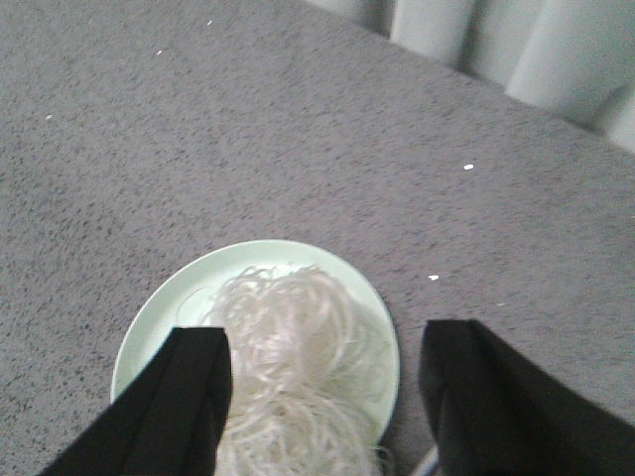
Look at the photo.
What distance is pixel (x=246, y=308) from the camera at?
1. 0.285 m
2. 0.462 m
1
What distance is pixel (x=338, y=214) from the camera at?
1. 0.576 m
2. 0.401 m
2
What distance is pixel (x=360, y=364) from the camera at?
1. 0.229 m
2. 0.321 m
2
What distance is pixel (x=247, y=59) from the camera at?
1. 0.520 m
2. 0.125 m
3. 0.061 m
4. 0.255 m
1
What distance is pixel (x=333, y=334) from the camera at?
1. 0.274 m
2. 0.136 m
1
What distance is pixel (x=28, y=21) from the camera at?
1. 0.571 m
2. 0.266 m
1
